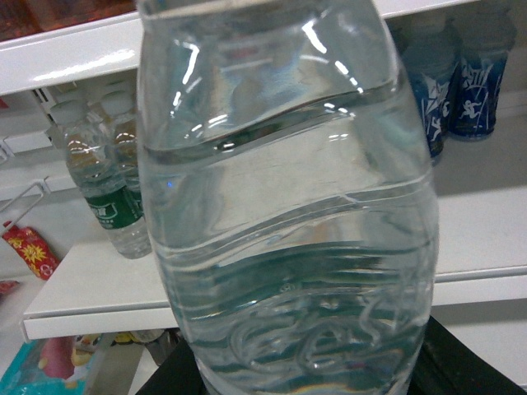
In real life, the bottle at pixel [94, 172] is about twenty-two centimetres long.
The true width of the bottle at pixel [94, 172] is five centimetres.
